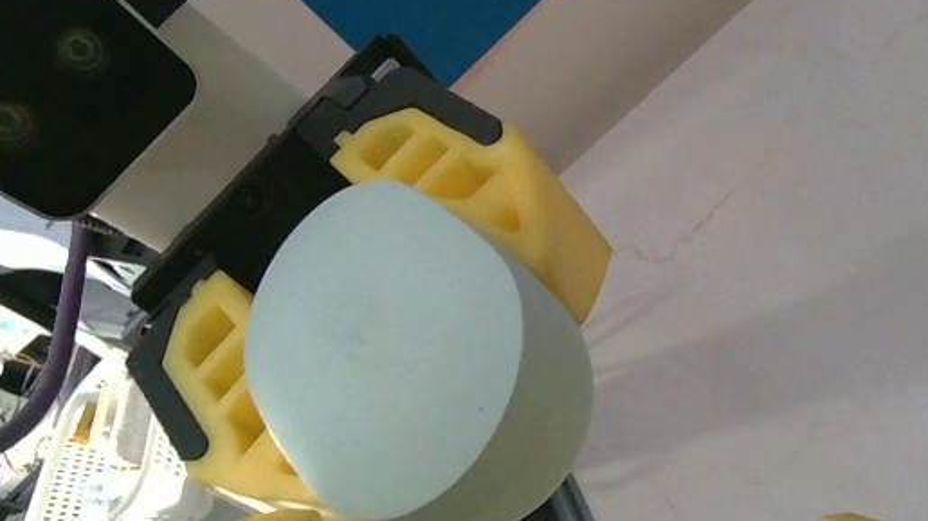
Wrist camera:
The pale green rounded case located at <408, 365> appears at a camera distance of 3.6in.
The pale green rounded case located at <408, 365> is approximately 2.2in in width.
